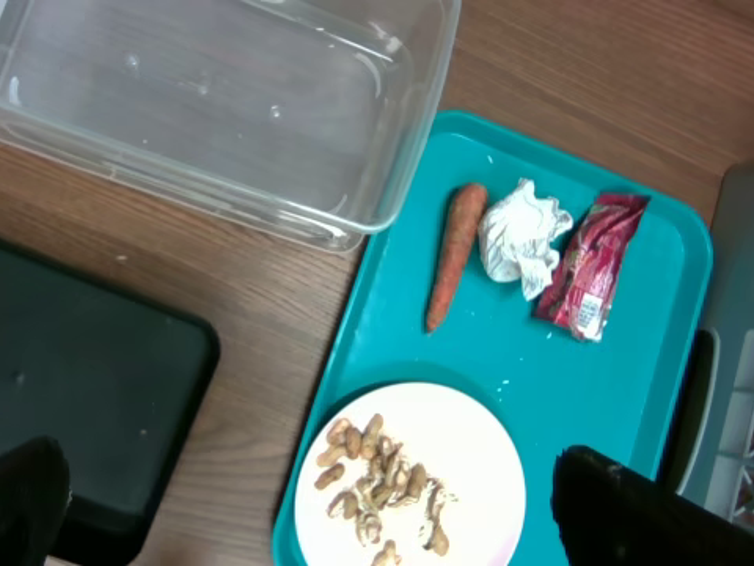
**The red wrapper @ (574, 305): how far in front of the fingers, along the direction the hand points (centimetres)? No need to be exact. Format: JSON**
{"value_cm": 30}

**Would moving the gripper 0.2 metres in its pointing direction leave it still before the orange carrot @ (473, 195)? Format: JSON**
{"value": true}

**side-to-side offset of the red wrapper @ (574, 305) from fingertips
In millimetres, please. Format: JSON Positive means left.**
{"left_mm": -218}

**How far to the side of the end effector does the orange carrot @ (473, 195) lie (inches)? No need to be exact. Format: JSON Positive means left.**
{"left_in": -5}

